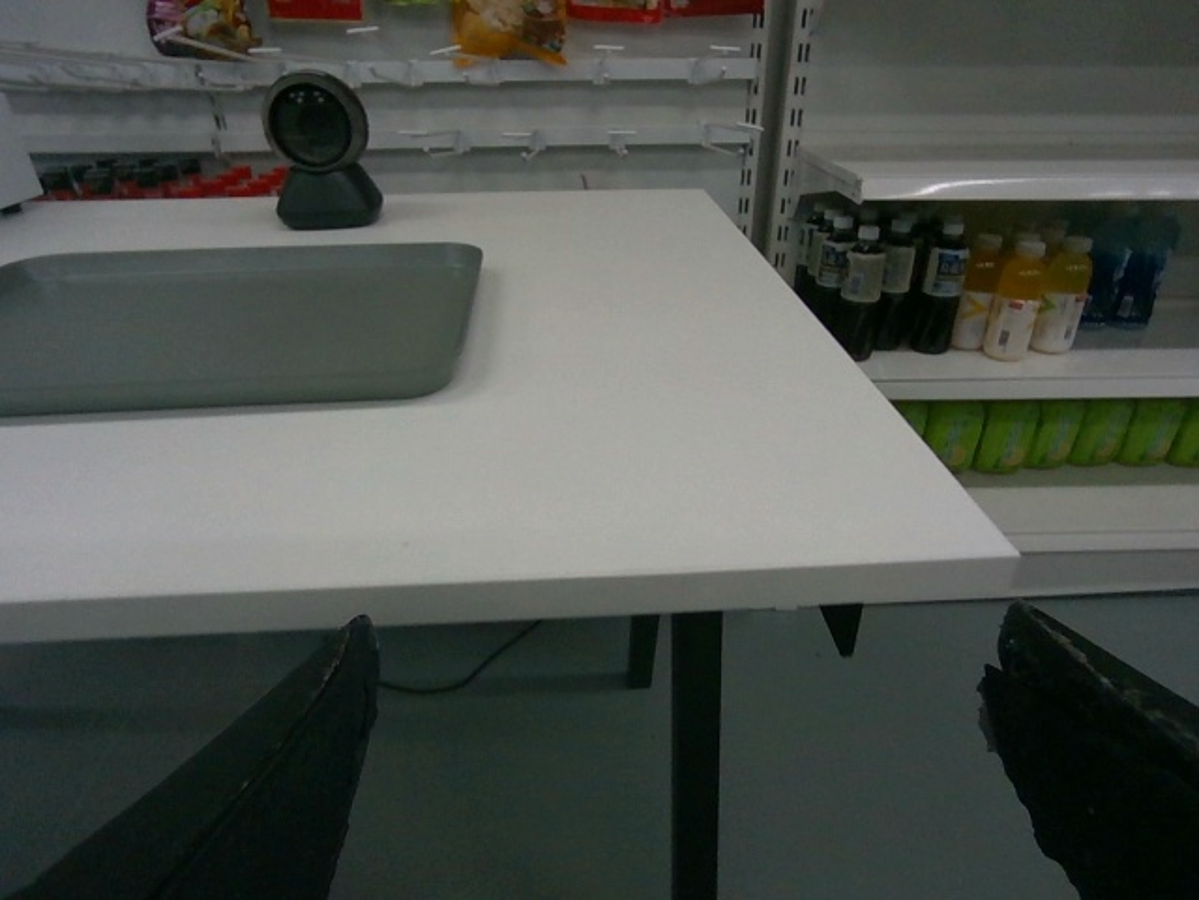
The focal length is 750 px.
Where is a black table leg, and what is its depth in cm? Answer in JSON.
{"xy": [694, 749], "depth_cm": 62.1}
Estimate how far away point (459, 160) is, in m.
1.35
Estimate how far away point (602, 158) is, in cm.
136.5
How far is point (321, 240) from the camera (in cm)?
71.0
